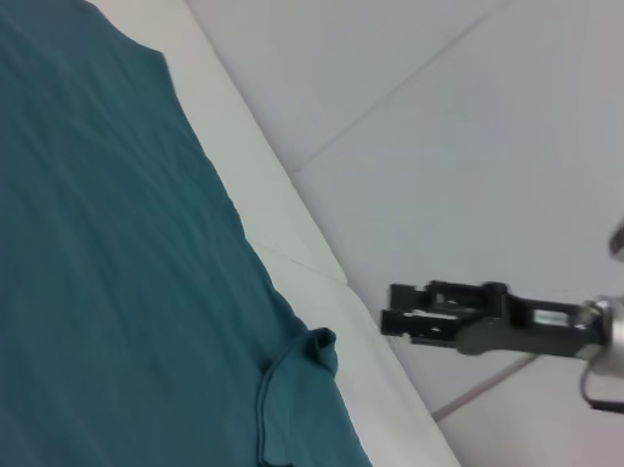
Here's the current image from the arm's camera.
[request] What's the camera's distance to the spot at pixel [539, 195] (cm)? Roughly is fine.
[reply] Maybe 86cm.
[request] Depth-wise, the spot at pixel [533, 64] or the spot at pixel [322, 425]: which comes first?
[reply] I'd say the spot at pixel [322, 425].
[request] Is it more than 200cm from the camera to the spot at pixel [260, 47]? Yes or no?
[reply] no
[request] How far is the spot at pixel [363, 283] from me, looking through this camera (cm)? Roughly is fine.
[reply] Estimated at 94cm.
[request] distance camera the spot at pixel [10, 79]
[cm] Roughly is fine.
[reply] Close to 48cm.
